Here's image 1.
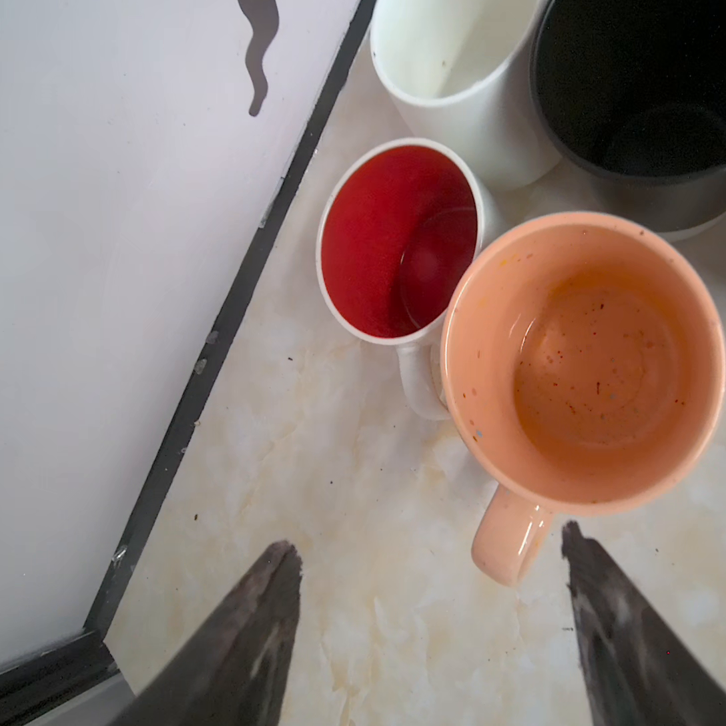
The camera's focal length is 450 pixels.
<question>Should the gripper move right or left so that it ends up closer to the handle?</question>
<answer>right</answer>
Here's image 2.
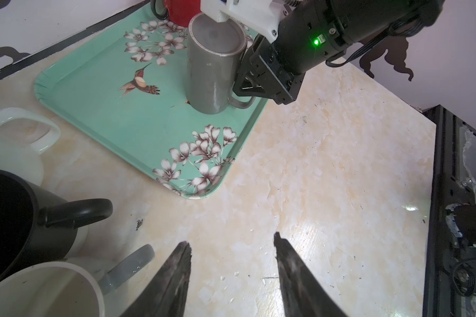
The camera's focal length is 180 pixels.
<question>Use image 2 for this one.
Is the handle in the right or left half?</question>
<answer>left</answer>
